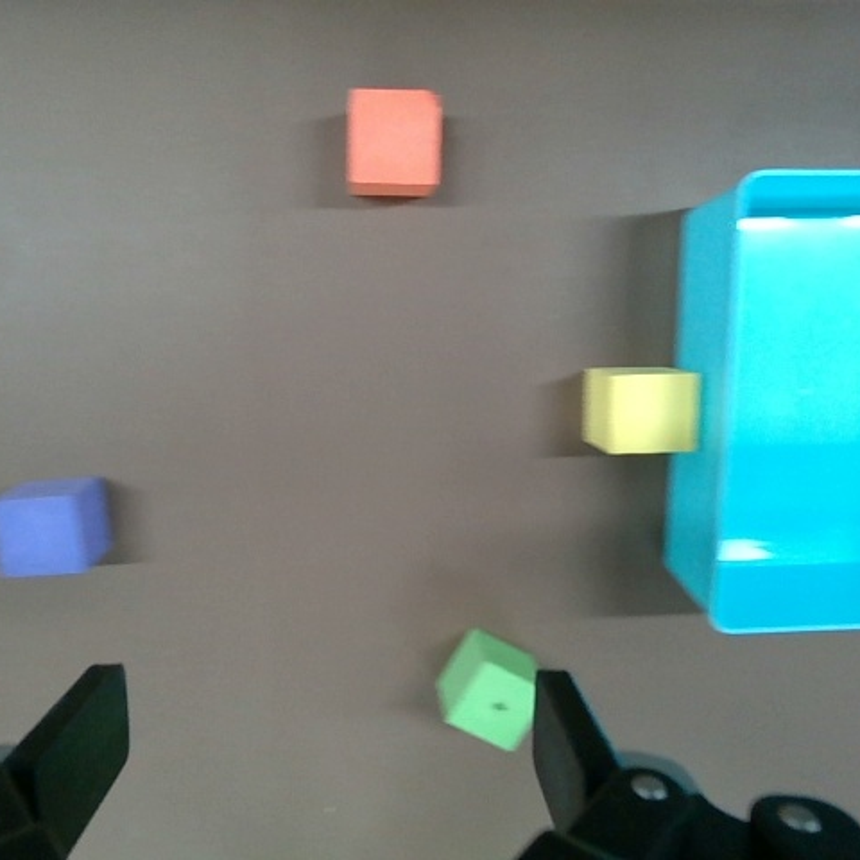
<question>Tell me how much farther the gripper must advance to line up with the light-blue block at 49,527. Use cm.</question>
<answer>34.4 centimetres in the pointing direction.</answer>
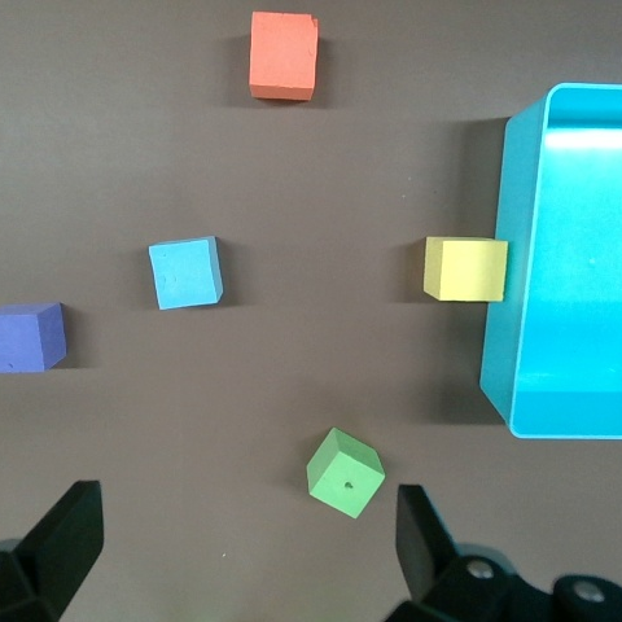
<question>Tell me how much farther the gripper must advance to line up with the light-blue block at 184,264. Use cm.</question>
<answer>33.1 centimetres in the pointing direction.</answer>
